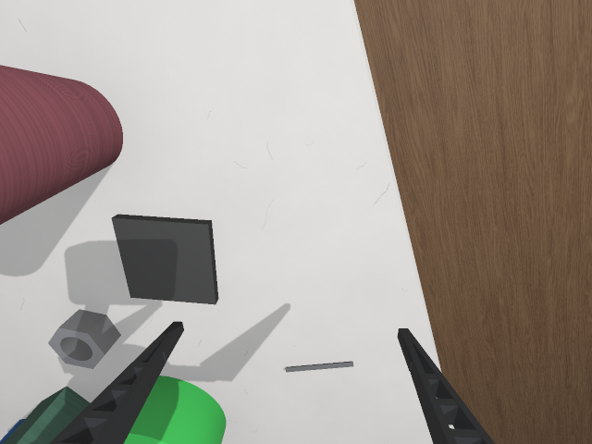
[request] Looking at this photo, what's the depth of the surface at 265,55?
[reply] Close to 15.0 cm.
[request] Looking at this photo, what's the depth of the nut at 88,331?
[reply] Close to 21.6 cm.
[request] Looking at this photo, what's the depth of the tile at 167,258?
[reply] Close to 19.8 cm.
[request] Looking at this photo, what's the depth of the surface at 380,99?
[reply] Close to 91.7 cm.
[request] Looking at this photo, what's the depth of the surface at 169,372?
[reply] Close to 25.6 cm.
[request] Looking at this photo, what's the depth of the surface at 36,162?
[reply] Close to 11.3 cm.
